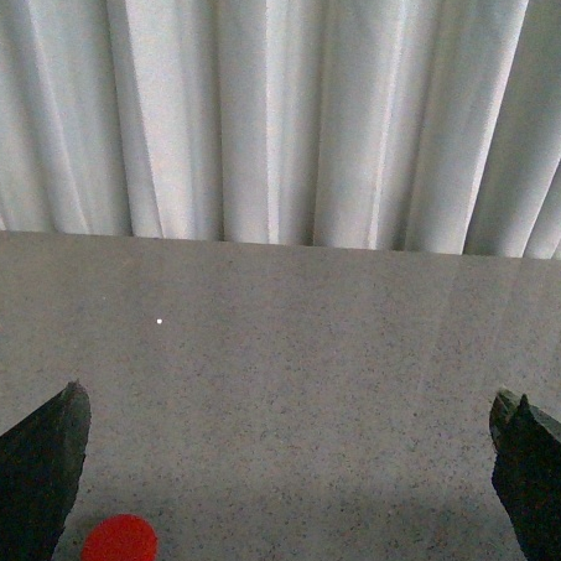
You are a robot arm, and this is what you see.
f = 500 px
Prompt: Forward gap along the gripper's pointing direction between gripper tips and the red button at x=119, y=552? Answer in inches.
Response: 2.7 inches

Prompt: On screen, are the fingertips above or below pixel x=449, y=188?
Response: Below

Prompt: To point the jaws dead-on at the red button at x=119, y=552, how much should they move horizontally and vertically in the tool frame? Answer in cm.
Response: Left 6.8 centimetres and down 15.8 centimetres

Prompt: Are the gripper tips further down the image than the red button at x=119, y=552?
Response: No

